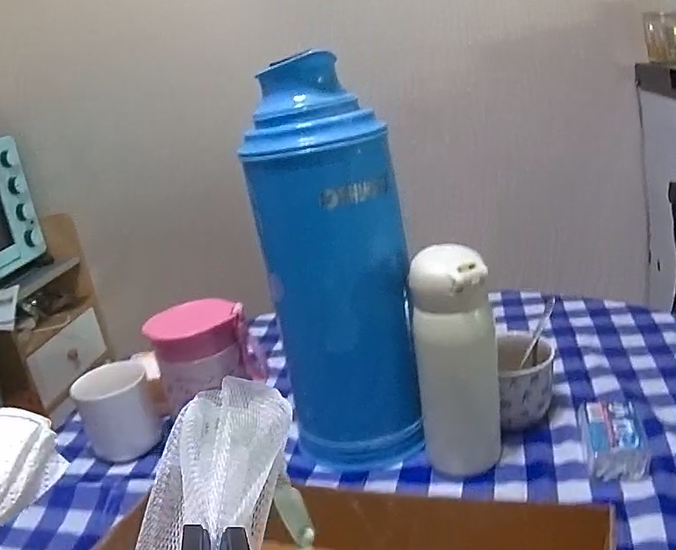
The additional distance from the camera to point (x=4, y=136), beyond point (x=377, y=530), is 84.8 cm.
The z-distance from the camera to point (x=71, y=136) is 133.7 cm.
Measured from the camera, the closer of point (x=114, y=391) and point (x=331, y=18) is point (x=114, y=391).
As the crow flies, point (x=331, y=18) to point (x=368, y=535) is 98.3 cm.
